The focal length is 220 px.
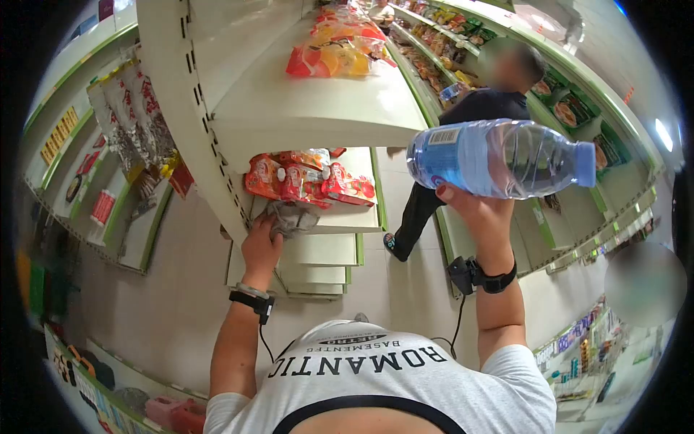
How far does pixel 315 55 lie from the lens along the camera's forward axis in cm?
30.3

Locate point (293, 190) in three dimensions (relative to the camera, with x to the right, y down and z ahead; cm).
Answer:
(-13.0, -6.0, 48.3)

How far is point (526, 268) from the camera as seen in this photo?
44.36 inches

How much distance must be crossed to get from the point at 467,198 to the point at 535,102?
117.3cm

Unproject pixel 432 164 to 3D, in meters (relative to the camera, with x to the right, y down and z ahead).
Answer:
(0.077, -0.051, 0.198)

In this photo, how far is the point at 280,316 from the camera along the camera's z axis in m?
1.253

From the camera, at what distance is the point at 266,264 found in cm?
43.9

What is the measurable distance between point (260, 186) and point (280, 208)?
0.080 m

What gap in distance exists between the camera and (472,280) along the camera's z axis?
28.2 cm

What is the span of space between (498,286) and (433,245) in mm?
1542

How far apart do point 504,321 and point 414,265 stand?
52.92 inches

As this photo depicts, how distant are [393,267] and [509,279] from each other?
4.413 feet

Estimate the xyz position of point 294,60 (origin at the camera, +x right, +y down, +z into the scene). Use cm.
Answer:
(-10.5, -28.7, 31.9)

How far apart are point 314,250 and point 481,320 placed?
65.6 centimetres

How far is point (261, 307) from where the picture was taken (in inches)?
15.78

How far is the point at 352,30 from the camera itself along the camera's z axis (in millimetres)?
451

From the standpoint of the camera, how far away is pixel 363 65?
0.337 meters

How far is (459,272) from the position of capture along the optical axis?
277 mm
